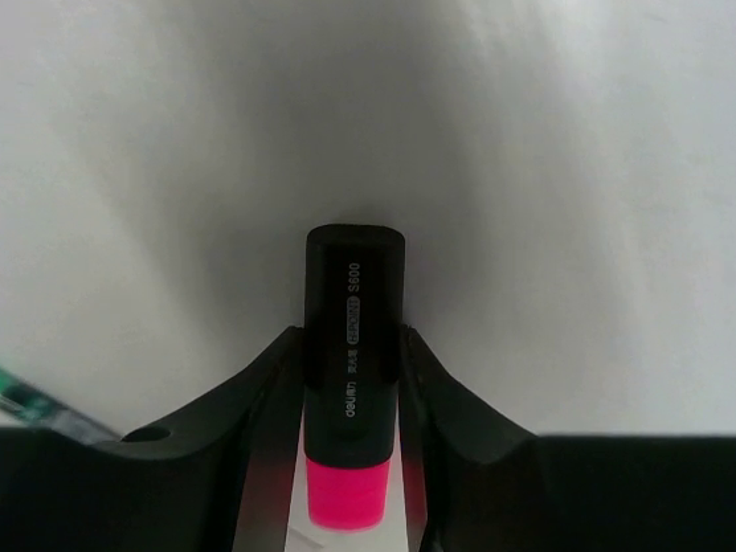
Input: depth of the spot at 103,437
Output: approximately 177 mm
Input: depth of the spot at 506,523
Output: approximately 39 mm
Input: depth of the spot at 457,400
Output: approximately 91 mm
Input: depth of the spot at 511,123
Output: approximately 116 mm
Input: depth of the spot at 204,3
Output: approximately 107 mm
